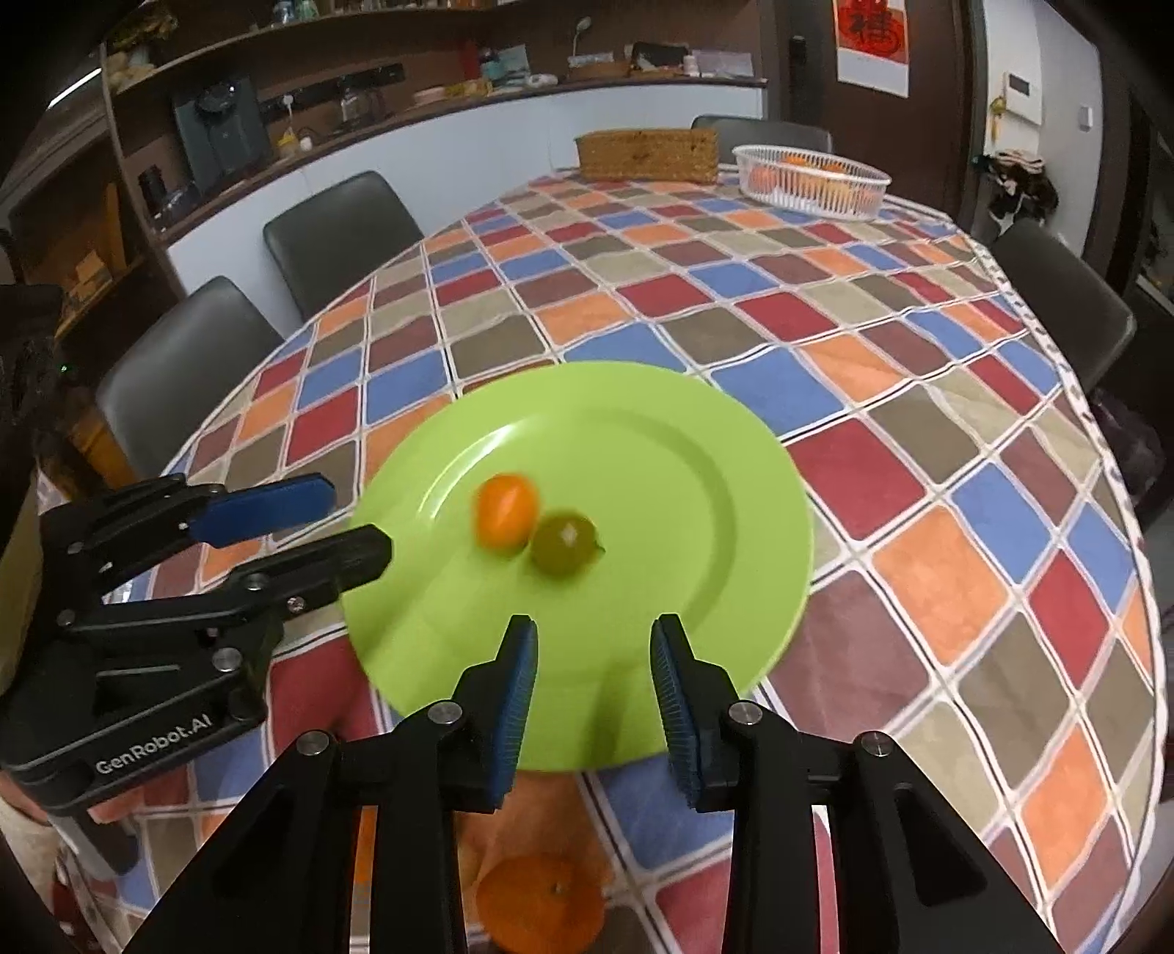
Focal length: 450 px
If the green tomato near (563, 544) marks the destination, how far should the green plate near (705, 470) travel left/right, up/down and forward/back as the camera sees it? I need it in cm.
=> 6.7 cm to the left / 3.3 cm down / 3.5 cm back.
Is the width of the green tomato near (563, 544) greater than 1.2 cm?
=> Yes.
